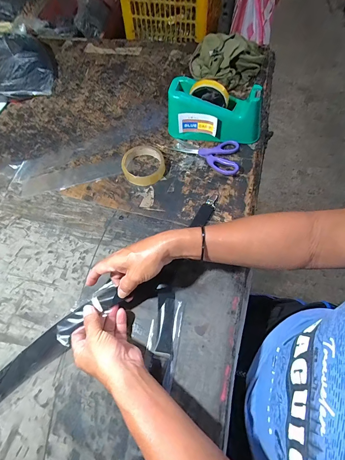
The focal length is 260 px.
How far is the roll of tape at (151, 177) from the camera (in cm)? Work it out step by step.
Edge pixels: (121, 166), (165, 166)
Physical span ≈ 9.7 cm
Apparent span = 165 − 121 = 44 px
Depth = focal length × physical span / apparent span = 260 × 9.7 / 44 = 57.3 cm
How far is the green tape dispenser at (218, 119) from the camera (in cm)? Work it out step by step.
Edge pixels: (168, 110), (261, 110)
Physical span ≈ 19.9 cm
Apparent span = 261 − 168 = 93 px
Depth = focal length × physical span / apparent span = 260 × 19.9 / 93 = 55.6 cm
